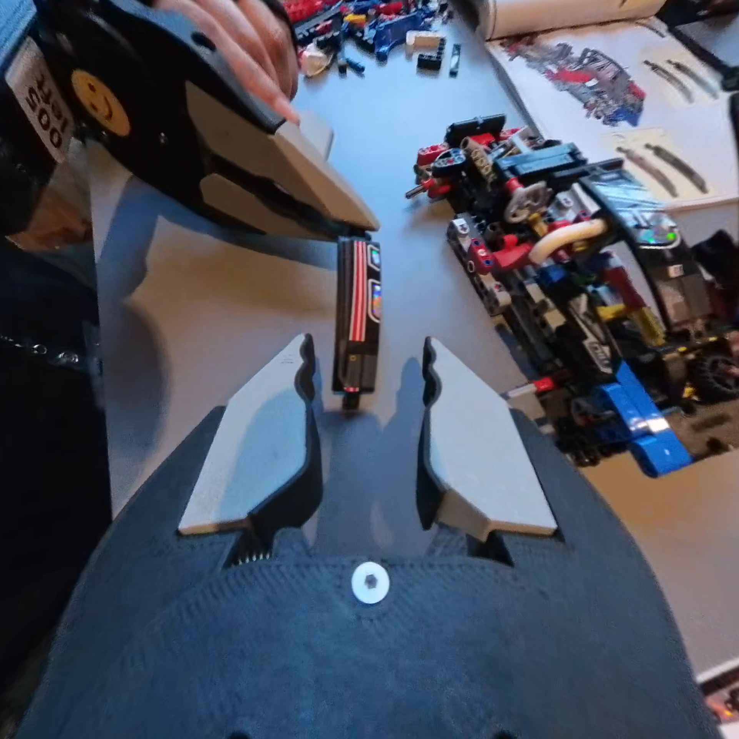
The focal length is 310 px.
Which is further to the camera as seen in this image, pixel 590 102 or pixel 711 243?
pixel 590 102

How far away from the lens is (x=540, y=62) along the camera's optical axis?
297 millimetres

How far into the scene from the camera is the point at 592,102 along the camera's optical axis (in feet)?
0.918

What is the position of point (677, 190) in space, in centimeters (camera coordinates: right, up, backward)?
(23.9, 14.0, -24.2)

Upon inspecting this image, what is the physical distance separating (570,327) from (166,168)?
0.227m

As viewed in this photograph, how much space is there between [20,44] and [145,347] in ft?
0.442

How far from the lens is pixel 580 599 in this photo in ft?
0.169

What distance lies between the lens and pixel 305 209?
17.8 centimetres

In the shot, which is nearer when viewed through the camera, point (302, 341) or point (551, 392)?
point (302, 341)

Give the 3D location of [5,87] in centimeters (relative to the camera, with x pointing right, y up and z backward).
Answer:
(-14.0, 10.8, -11.9)

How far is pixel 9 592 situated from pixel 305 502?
0.229 meters

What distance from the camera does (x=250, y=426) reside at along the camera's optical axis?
8.5 centimetres

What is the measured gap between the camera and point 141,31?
0.402 ft

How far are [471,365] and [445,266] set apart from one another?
7.5 cm

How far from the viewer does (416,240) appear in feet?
0.734

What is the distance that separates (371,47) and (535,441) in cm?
41.0

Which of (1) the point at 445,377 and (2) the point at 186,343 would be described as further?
(2) the point at 186,343

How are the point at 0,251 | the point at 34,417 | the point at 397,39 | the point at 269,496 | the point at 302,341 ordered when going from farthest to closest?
the point at 397,39 > the point at 0,251 > the point at 34,417 > the point at 302,341 > the point at 269,496

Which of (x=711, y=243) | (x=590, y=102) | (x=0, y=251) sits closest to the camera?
(x=711, y=243)

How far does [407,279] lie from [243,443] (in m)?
0.165

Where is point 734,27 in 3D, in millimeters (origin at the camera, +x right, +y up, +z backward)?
(397, 373, -339)

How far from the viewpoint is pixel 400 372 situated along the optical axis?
18.6 cm

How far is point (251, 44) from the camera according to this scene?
0.507 ft
